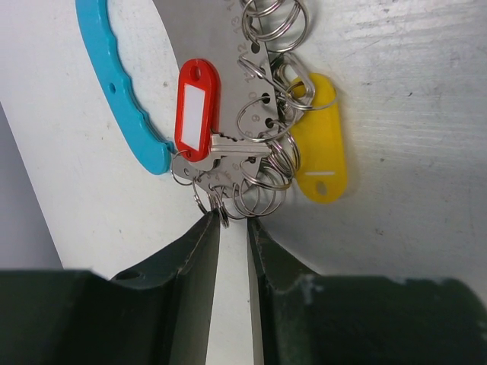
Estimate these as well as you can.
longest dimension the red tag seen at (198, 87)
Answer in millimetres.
44

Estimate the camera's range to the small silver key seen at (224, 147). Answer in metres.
0.130

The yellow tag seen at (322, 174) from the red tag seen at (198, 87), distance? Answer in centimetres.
6.2

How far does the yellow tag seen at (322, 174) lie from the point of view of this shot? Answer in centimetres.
11.7

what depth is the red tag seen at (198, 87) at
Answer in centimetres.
12.4

